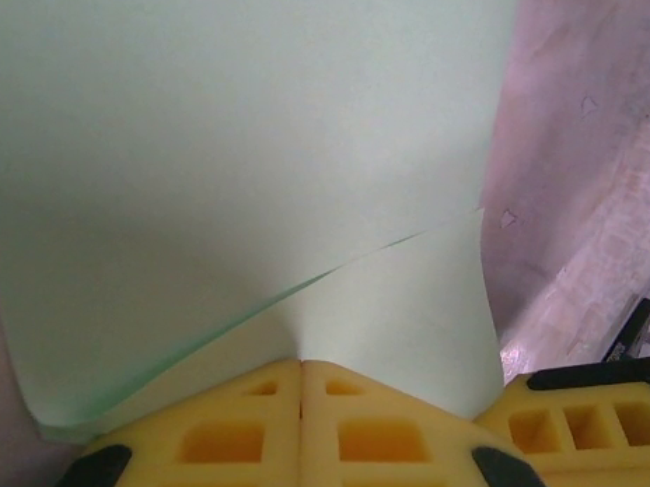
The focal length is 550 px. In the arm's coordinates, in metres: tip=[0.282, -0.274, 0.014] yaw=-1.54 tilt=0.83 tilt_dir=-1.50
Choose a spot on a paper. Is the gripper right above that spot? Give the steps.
Paper: at (222, 60)
Spot straight below the gripper: (288, 381)
Gap right in the image: about -0.011 m
Gap up in the image: about 0.057 m
Image right, in the arm's axes = (cos(yaw), sin(yaw)) = (cos(-1.54), sin(-1.54)) = (0.031, -1.000)
Image up, in the arm's axes = (-sin(yaw), cos(yaw)) = (1.000, 0.031)
Move = gap right * image right + gap up * image up = -0.011 * (0.031, -1.000) + 0.057 * (1.000, 0.031) = (0.057, 0.013) m
New position = tip + move = (0.282, -0.274) + (0.057, 0.013) = (0.339, -0.261) m
Distance to move = sqrt(0.057^2 + 0.013^2) = 0.058 m
Lined up (within 0.02 m)? 0.058 >= 0.02, so no
